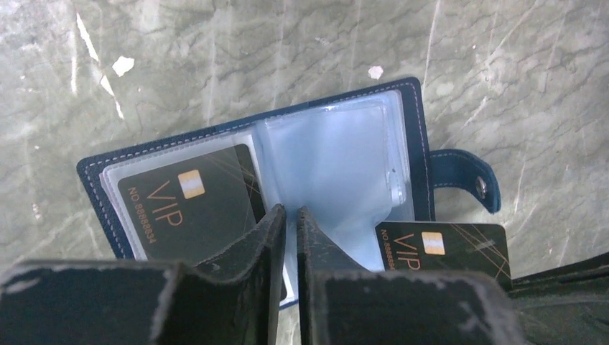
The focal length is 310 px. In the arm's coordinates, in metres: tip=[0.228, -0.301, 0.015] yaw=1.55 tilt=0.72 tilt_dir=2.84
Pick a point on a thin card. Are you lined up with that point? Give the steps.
Thin card: at (193, 199)
Going straight down, the gripper lands at: (290, 210)
Gap right in the picture ~ -0.044 m
Gap up in the picture ~ 0.008 m
Picture right, in the arm's axes = (cos(yaw), sin(yaw)) = (cos(1.55), sin(1.55)) = (0.021, 1.000)
Picture up, in the arm's axes = (-sin(yaw), cos(yaw)) = (-1.000, 0.021)
Move = gap right * picture right + gap up * picture up = -0.044 * (0.021, 1.000) + 0.008 * (-1.000, 0.021) = (-0.009, -0.044) m
Goal = tip + move = (0.228, -0.301) + (-0.009, -0.044) = (0.219, -0.345) m
Distance to move = sqrt((-0.009)**2 + (-0.044)**2) = 0.045 m
Lined up (within 0.02 m)? 0.045 >= 0.02, so no
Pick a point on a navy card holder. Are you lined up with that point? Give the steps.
Navy card holder: at (330, 154)
Going straight down, the gripper lands at: (290, 210)
Gap right in the picture ~ 0.018 m
Gap up in the picture ~ 0.026 m
Picture right, in the arm's axes = (cos(yaw), sin(yaw)) = (cos(1.55), sin(1.55)) = (0.021, 1.000)
Picture up, in the arm's axes = (-sin(yaw), cos(yaw)) = (-1.000, 0.021)
Move = gap right * picture right + gap up * picture up = 0.018 * (0.021, 1.000) + 0.026 * (-1.000, 0.021) = (-0.026, 0.019) m
Goal = tip + move = (0.228, -0.301) + (-0.026, 0.019) = (0.202, -0.282) m
Distance to move = sqrt((-0.026)**2 + 0.019**2) = 0.032 m
Lined up (within 0.02 m)? 0.032 >= 0.02, so no
